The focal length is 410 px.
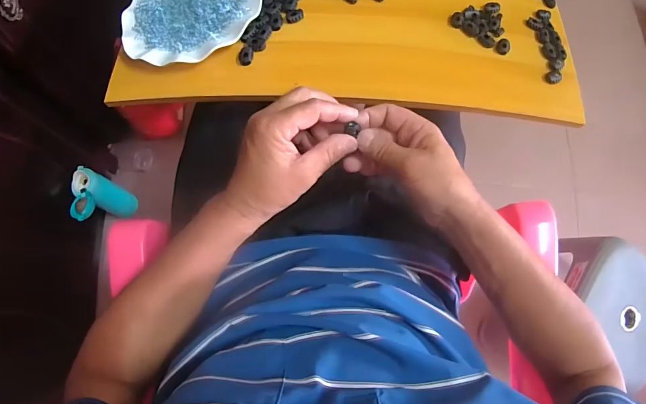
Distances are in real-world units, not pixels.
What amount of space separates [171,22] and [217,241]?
0.972ft

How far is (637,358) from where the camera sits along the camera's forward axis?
1.778 ft

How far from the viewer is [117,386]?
0.31 meters

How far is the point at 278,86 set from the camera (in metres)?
0.44

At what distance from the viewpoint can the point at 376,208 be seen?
445 mm

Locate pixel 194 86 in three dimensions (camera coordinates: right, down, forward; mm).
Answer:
(-150, -135, 450)

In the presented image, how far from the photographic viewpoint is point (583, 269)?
1.999 feet

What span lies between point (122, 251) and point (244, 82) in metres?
0.23

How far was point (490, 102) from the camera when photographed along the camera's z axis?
0.43m

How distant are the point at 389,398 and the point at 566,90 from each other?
16.64 inches

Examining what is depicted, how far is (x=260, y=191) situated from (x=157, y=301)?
0.434ft

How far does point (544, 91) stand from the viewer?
0.44 m

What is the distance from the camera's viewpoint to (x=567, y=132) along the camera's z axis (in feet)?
3.20

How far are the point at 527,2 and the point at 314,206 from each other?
16.32 inches

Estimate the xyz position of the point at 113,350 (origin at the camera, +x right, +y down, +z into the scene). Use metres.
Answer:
(-0.188, 0.127, 0.314)

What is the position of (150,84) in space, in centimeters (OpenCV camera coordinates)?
(-20.8, -14.3, 45.3)

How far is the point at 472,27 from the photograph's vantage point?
1.503 ft
